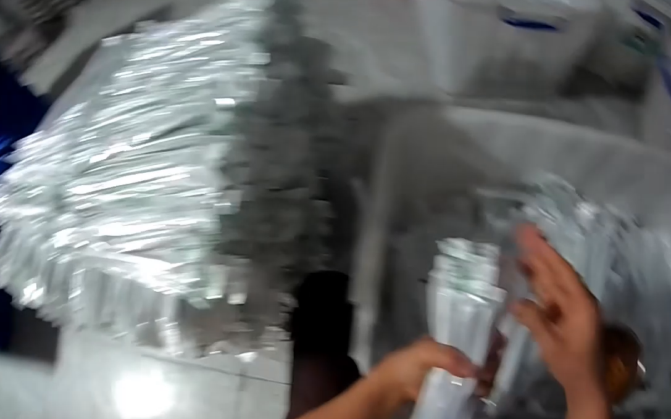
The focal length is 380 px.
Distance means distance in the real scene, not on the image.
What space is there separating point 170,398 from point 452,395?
855 mm

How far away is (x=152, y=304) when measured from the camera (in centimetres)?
36.8

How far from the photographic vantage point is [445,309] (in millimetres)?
298

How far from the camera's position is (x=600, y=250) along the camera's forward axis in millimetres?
558

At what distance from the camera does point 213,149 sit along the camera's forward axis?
363 mm

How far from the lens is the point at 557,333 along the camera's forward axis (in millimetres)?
249

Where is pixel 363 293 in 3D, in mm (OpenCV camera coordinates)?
(38, 112, 498)

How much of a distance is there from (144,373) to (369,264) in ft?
2.621

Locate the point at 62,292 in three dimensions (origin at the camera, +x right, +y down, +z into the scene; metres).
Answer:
(-0.401, 0.098, 0.441)

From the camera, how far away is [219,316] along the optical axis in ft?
1.292

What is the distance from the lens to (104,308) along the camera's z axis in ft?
1.268

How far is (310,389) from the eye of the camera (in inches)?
16.88

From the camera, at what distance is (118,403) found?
0.866 metres

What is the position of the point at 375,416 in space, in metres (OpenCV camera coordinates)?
(0.037, 0.189, 0.311)
